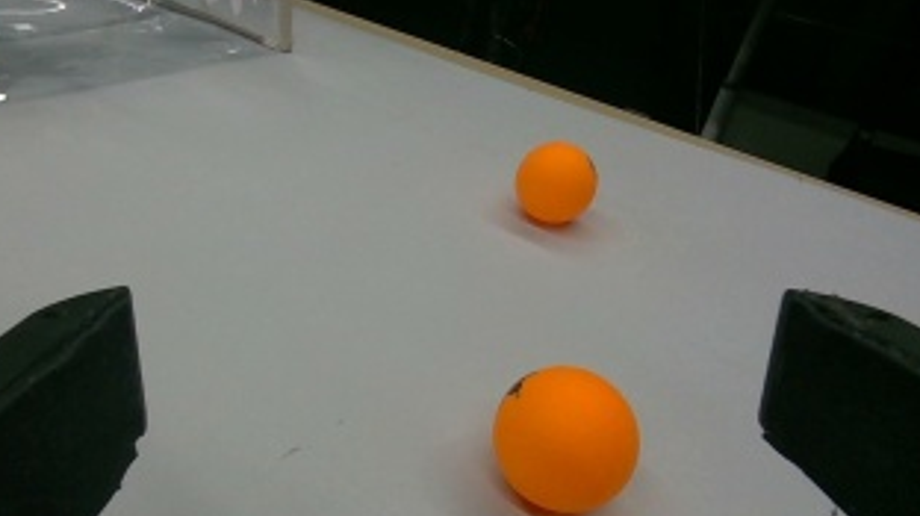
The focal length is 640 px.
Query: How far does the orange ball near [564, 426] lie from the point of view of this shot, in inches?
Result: Roughly 6.6 inches from the viewpoint.
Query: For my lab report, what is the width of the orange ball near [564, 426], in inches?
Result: Around 1.5 inches, I'd say.
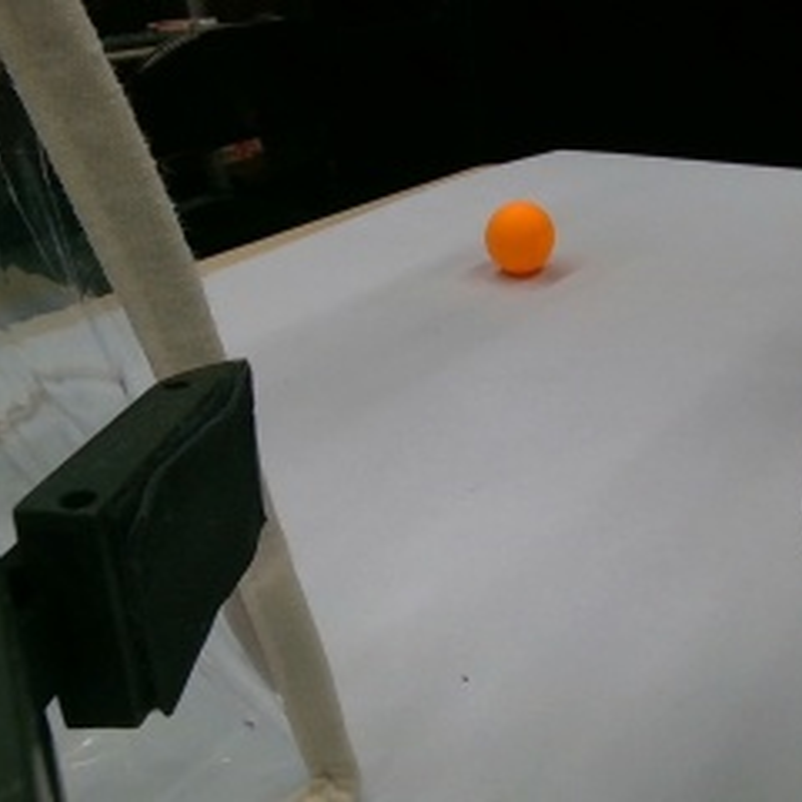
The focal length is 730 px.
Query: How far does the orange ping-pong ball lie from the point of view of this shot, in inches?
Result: Roughly 15.9 inches from the viewpoint.
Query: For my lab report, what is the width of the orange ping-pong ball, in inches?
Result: Around 1.5 inches, I'd say.
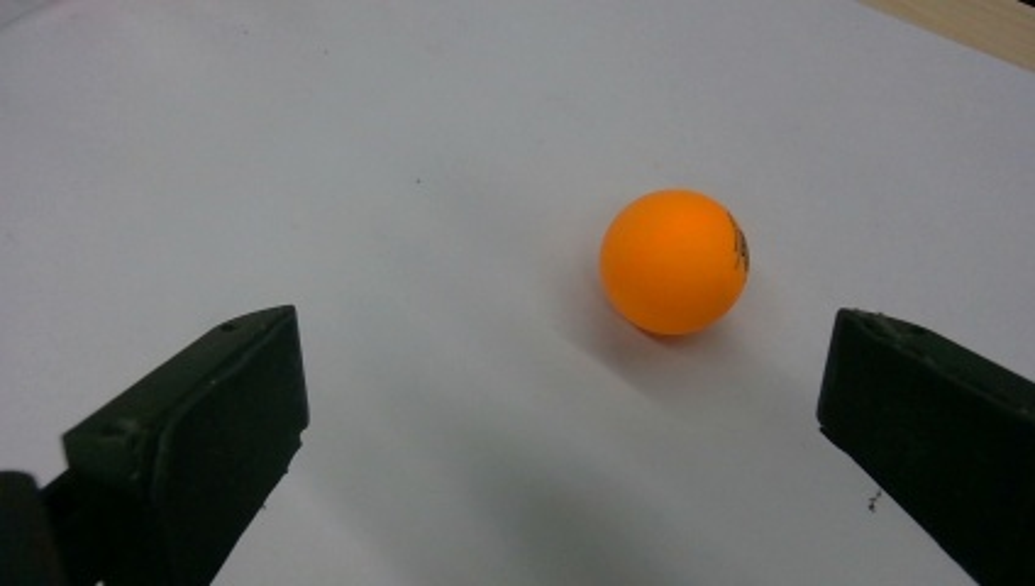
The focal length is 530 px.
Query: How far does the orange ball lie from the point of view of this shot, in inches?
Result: Roughly 5.2 inches from the viewpoint.
